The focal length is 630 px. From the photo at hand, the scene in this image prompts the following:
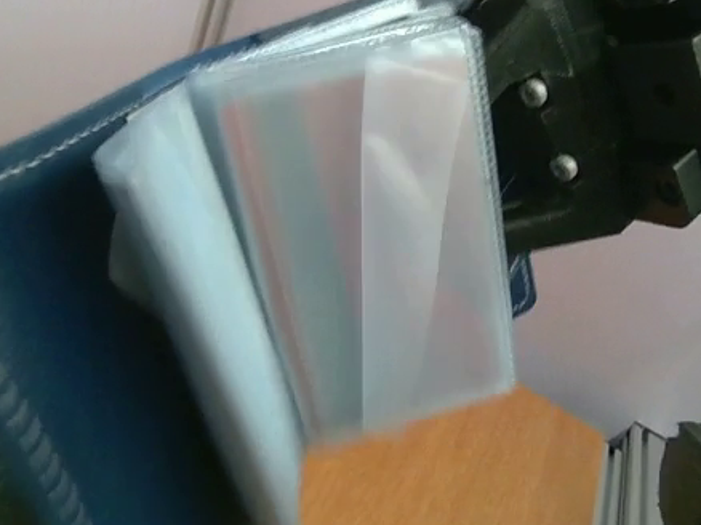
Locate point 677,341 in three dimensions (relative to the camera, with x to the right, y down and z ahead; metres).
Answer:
(0.380, 0.092, 0.718)

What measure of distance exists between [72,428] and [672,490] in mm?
88

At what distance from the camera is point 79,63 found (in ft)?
2.290

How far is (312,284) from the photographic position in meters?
0.119

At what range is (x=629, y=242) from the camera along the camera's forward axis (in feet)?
2.307

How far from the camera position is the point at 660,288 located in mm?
707

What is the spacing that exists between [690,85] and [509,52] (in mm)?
40

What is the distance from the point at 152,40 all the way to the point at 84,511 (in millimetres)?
780

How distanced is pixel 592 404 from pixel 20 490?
79.9 centimetres

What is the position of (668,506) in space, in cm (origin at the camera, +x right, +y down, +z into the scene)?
(4.7, 3.6, 9.2)

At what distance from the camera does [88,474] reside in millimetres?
95

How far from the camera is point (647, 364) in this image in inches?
29.18

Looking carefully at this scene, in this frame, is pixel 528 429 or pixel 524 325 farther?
pixel 524 325

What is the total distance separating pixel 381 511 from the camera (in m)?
0.524

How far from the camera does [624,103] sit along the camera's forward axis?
150mm

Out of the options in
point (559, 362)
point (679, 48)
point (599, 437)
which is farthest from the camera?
point (559, 362)

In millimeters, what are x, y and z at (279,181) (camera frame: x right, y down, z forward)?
(-12, -14, 109)

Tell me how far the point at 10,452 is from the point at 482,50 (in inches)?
4.62

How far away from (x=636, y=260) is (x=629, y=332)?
0.296 ft

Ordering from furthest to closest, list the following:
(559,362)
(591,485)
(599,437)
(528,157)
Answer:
(559,362)
(599,437)
(591,485)
(528,157)

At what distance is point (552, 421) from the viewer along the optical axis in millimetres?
718

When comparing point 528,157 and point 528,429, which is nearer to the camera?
point 528,157

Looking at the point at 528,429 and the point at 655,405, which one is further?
the point at 655,405
